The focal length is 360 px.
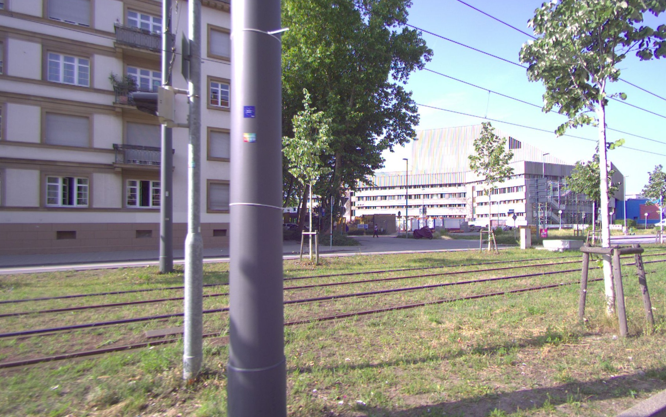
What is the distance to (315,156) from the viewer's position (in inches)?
505

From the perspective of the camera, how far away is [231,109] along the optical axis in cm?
227

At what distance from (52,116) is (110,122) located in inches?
103

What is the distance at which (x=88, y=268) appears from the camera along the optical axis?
43.1ft

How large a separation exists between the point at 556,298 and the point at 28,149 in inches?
933

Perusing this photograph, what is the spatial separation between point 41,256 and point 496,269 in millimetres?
20685

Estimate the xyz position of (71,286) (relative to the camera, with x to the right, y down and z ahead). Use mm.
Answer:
(-6830, 1975, 9606)

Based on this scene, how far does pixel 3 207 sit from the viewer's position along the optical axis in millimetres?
18379

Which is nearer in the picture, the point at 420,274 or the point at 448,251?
the point at 420,274

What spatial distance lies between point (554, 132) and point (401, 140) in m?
23.6

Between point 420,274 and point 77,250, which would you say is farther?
point 77,250

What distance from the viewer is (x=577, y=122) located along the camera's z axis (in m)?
5.07

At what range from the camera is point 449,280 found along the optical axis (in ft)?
30.1

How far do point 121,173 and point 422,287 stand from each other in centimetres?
1902

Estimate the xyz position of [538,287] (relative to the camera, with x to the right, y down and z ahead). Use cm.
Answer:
(469, 174, 808)

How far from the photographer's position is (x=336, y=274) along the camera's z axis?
35.1 ft

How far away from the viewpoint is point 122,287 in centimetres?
927

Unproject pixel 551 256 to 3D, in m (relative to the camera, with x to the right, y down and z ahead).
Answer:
(9.19, 1.94, 14.90)

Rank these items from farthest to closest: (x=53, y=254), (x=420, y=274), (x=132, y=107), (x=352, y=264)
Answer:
(x=53, y=254)
(x=352, y=264)
(x=420, y=274)
(x=132, y=107)

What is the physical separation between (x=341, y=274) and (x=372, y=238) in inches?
841

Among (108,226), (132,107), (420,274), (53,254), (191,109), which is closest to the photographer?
(132,107)

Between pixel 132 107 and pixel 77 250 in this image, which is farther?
pixel 77 250

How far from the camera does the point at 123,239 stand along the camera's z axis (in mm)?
20704
